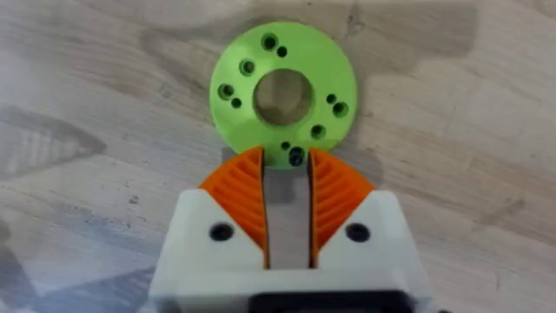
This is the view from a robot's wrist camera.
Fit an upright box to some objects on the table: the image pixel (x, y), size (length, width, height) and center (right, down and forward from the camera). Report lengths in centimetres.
green disc with holes: [262, 49], [7.9, 7.5, 4.4], [0.4, -3.8, 18.5] cm

